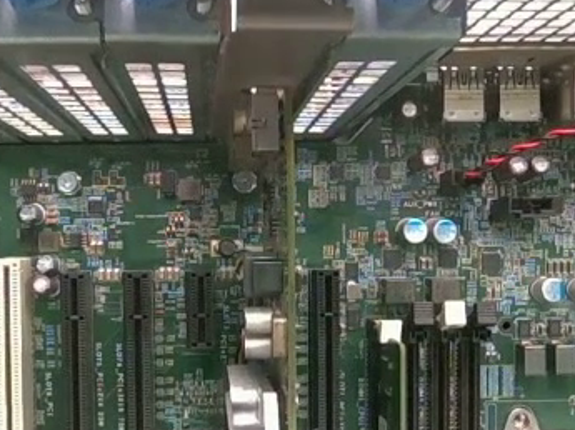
Distance between the point at (130, 312) and the point at (380, 314) please
A: 6 centimeters B: 8 centimeters C: 17 centimeters D: 12 centimeters
Answer: B
How far off is the point at (130, 312) from whoever took this picture?
A: 11 centimeters B: 21 centimeters C: 3 centimeters D: 6 centimeters
Answer: B
Which has the larger depth value, the point at (40, 127) or the point at (380, 314)?
A: the point at (40, 127) B: the point at (380, 314)
Answer: B
